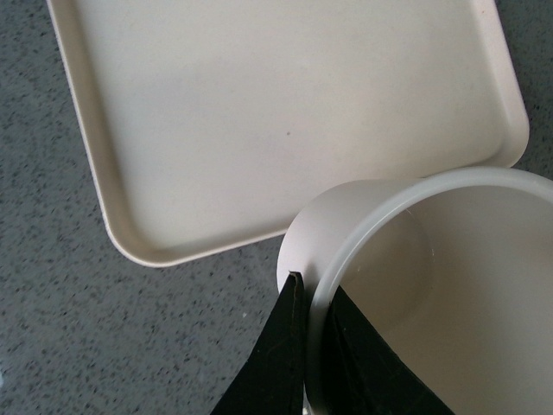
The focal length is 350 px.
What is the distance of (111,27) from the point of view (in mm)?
224

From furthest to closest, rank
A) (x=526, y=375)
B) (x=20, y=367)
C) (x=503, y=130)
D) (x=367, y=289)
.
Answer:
(x=503, y=130), (x=20, y=367), (x=367, y=289), (x=526, y=375)

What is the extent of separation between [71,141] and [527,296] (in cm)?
25.0

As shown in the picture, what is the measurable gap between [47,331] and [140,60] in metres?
0.180

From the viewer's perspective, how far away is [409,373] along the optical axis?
0.212 feet

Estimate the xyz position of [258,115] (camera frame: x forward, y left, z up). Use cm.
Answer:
(23.0, 1.1, 6.5)

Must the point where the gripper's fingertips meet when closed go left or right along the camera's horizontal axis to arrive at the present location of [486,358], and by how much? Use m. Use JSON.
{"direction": "right", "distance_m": 0.070}

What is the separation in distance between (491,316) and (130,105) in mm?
226

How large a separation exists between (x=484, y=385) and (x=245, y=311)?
5.41 inches

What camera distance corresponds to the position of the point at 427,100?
243mm

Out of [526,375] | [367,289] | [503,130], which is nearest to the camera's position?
[526,375]

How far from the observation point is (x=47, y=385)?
0.673ft

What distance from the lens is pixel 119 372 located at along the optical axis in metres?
0.211

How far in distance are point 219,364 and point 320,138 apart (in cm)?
16.1

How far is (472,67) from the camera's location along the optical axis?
0.249m

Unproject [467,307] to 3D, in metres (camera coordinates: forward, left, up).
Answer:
(0.143, -0.080, -0.040)

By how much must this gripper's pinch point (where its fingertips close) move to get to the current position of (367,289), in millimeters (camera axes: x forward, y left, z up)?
(66, -36, -16)

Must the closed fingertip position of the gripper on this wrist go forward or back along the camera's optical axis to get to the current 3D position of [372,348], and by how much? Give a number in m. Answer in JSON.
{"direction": "back", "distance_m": 0.032}

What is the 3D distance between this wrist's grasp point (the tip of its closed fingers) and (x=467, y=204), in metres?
0.069

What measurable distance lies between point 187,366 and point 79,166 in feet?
0.469

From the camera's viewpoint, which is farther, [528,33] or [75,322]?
[528,33]

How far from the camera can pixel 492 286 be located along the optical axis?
0.134 meters

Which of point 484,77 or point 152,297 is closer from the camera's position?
point 152,297

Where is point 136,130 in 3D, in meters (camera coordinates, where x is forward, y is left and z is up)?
(0.221, 0.090, 0.052)

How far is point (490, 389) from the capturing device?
0.120 meters

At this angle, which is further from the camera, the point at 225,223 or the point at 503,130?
the point at 503,130

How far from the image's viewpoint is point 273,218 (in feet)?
0.745
